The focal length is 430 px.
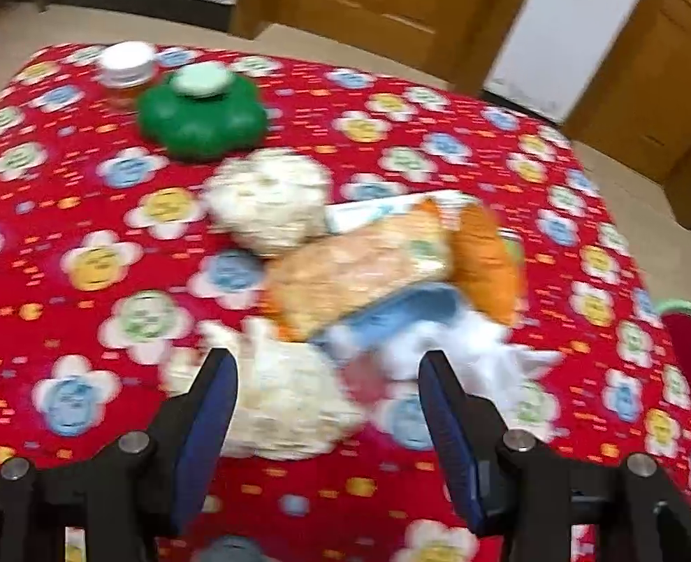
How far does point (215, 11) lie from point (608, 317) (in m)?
1.658

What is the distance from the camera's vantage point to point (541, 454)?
0.073m

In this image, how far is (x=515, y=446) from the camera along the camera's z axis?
76 mm

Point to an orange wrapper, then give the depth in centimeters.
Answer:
(360,275), 19.8 centimeters

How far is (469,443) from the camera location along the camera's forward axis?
0.081 meters

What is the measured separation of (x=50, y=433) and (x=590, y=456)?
28.0cm

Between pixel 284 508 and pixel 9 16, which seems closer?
pixel 284 508

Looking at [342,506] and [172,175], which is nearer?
[342,506]

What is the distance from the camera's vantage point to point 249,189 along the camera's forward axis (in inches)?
7.81

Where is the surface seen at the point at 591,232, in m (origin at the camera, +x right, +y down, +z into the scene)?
(0.216, -0.039, 0.331)

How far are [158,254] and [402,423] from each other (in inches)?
5.96

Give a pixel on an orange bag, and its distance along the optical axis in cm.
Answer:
(489, 261), 18.5 cm

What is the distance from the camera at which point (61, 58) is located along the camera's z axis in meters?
0.286

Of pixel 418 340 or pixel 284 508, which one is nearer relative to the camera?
pixel 284 508

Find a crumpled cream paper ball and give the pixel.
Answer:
[286, 402]

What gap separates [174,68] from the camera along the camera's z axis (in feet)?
1.015

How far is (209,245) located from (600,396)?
10.07 inches

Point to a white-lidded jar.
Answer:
(126,66)

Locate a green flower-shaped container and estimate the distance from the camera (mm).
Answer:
[199,118], 249 mm

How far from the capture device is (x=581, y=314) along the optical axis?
0.270 metres

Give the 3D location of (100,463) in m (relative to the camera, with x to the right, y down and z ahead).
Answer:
(-0.045, 0.035, 0.066)

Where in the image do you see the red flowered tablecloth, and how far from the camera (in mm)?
(24, 275), 180 mm

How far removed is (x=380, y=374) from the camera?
0.207 metres
